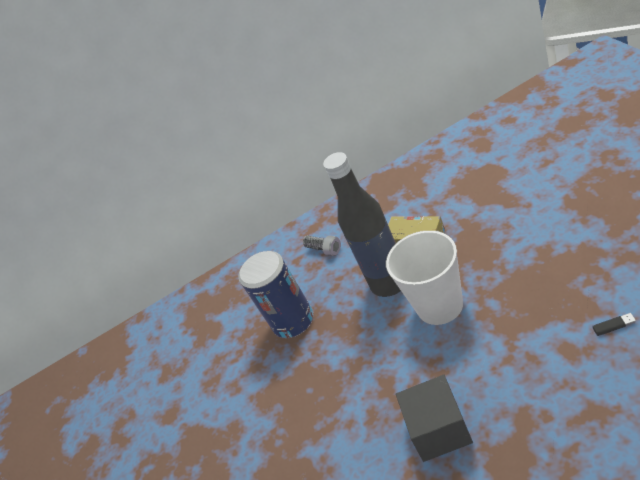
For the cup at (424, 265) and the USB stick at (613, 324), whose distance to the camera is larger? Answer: the cup
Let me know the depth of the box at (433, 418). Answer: 73.4 cm
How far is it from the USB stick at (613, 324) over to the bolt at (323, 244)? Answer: 43.3 cm
